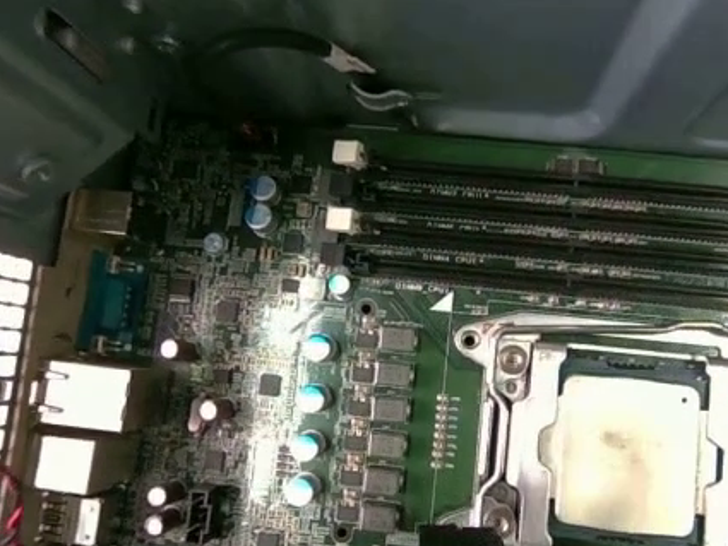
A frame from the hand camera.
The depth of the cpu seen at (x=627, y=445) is 7.3 in.
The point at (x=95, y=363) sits 7.5 in from the camera.
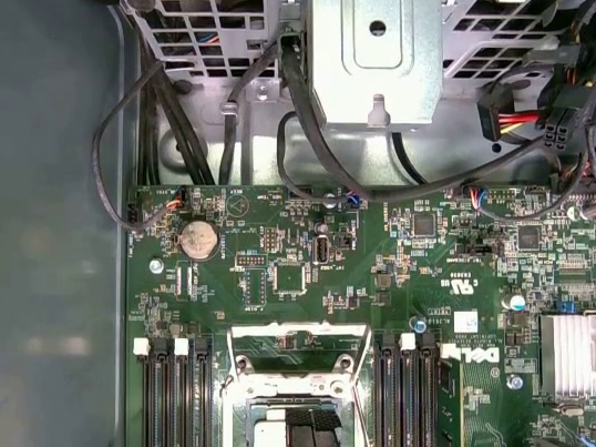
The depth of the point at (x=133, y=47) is 9.4 in.
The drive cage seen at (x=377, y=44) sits 6.5 in from the camera.
